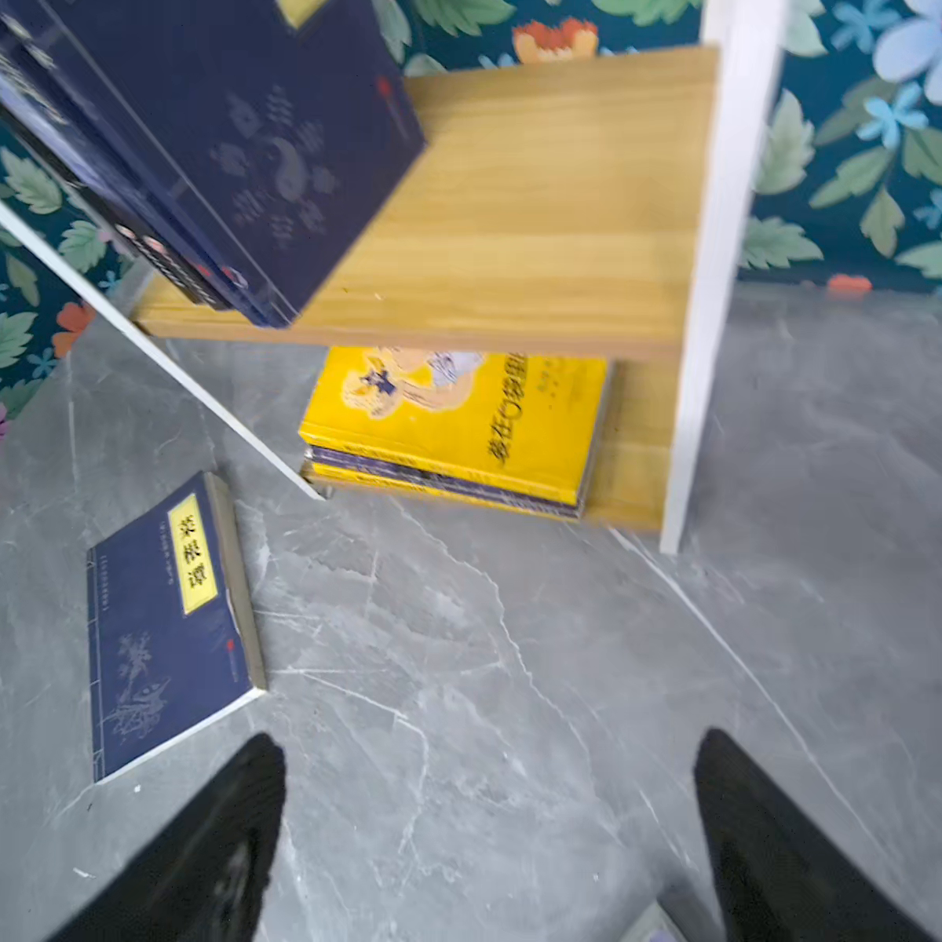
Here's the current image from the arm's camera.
For this frame, decide whether the end effector is aligned with the yellow book at pixel (492, 420) to within 2cm. Return a boolean.
false
would 10cm of forward travel leave the gripper short of the dark purple-blue book at pixel (173, 639)
Return a boolean.
true
Suppose you drive the end effector forward by 15cm. Would you still come up short of the yellow book at pixel (492, 420)? Return a boolean.
true
Check whether the dark purple-blue book at pixel (173, 639) lies right of the TCP. Return a boolean.
false
